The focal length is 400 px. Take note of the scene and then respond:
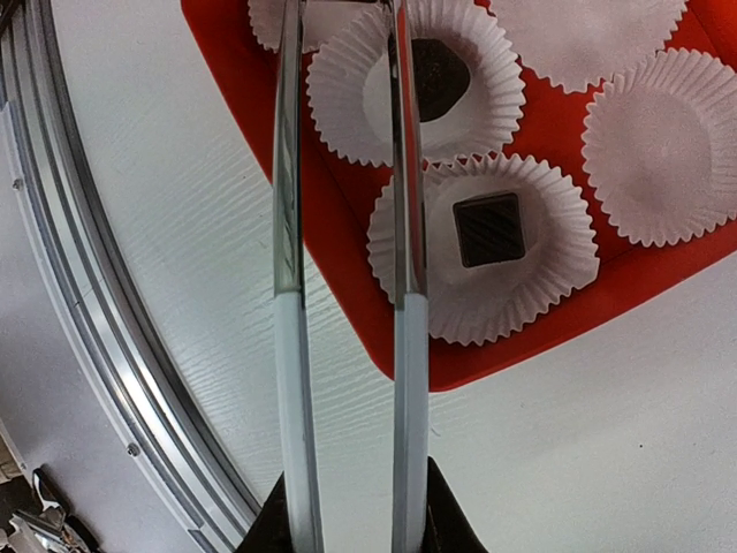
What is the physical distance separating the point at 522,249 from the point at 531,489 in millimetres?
133

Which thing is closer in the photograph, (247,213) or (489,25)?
(489,25)

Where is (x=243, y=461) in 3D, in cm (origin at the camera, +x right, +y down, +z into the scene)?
(-7.9, 12.5, 24.0)

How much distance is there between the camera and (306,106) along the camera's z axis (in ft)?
0.498

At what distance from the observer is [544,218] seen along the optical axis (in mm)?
137

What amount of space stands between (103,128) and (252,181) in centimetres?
13.5

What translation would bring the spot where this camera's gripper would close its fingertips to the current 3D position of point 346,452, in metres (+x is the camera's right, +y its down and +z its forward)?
(-0.007, 0.047, 0.116)

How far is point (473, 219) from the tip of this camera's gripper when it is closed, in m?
0.100

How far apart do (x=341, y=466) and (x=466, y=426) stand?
0.080 meters

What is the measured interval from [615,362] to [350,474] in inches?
6.15

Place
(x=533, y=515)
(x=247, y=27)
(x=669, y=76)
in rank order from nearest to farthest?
1. (x=669, y=76)
2. (x=247, y=27)
3. (x=533, y=515)

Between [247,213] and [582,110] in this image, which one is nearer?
[582,110]

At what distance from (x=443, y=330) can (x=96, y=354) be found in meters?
0.259

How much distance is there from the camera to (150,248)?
0.222 meters

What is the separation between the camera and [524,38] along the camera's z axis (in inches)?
4.64

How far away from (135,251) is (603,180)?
0.257m

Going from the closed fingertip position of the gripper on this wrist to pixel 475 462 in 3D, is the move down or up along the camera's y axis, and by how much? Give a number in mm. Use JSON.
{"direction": "down", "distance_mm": 45}

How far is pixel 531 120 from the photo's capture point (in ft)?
0.441

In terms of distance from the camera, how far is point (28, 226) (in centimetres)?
25.1

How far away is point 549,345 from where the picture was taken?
10.4 cm

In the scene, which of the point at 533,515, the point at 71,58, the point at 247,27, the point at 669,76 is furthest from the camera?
the point at 71,58

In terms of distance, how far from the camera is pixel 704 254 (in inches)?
3.53

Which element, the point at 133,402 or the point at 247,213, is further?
the point at 133,402

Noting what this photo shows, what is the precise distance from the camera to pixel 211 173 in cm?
19.5

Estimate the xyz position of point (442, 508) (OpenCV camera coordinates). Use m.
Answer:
(0.015, 0.041, 0.061)

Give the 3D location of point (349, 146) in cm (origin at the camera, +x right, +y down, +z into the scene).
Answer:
(-0.4, -4.8, 14.2)

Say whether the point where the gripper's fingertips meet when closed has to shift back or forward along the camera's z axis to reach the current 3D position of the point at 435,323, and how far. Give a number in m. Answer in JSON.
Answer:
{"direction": "forward", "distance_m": 0.053}
